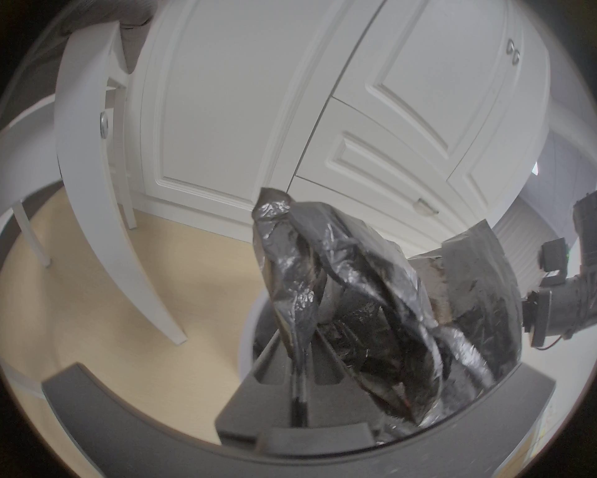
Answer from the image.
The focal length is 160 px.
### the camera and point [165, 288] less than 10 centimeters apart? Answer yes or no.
no

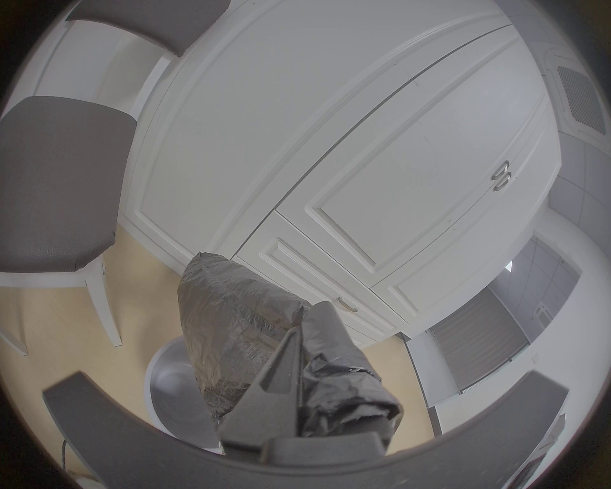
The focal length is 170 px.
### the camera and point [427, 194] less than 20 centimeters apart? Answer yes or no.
no

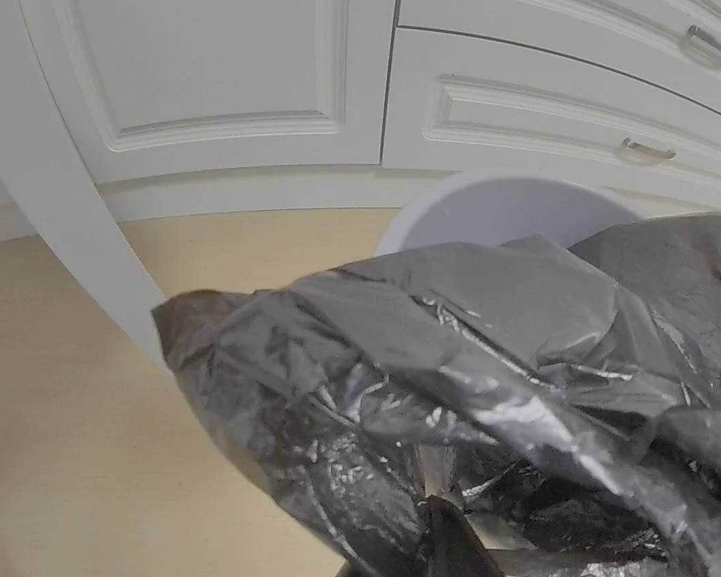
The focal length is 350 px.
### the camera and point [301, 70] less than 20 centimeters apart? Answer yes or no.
no

